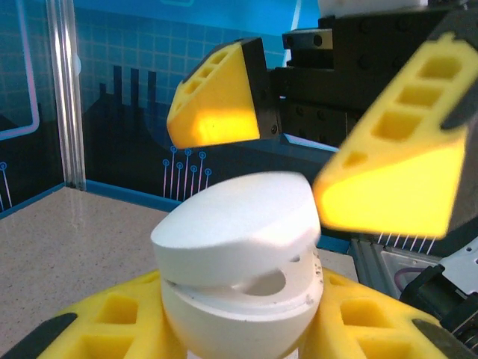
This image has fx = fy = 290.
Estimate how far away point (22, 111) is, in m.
0.610
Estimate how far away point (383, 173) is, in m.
0.071
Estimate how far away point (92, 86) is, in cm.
69.0
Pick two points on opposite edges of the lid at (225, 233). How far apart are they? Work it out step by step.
Physical span: about 3.8 cm
Opposite edges: (156, 257), (315, 204)
Apparent span = sqrt((315 - 156)^2 + (257 - 204)^2) = 168 px
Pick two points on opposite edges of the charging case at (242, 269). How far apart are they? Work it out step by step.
Physical span: about 3.8 cm
Opposite edges: (161, 283), (317, 257)
Apparent span = sqrt((317 - 161)^2 + (283 - 257)^2) = 158 px
